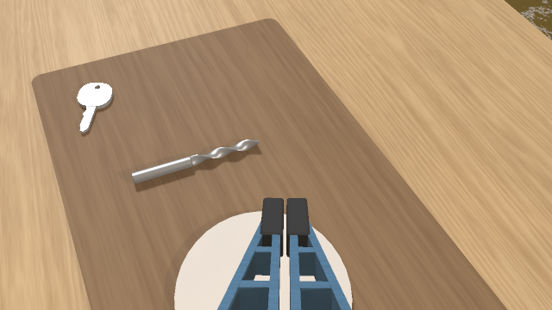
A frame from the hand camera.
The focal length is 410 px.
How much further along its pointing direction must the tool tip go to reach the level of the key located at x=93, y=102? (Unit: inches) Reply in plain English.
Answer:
The approach-axis offset between the TCP and the key located at x=93, y=102 is 6.1in.
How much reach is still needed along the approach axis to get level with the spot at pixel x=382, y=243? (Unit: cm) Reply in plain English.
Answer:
Only counting the approach direction, the spot at pixel x=382, y=243 is forward of the fingertip plane by 8.5cm.
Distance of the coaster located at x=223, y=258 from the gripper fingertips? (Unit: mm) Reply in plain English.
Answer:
The gap between the jaw tips and the coaster located at x=223, y=258 is about 103mm.
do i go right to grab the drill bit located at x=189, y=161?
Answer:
nope
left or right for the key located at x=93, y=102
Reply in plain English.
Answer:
The key located at x=93, y=102 lies to the gripper's left.
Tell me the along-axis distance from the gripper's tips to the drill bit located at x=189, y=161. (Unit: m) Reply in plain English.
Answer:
The gripper's remaining advance to be level with the drill bit located at x=189, y=161 is 0.116m.
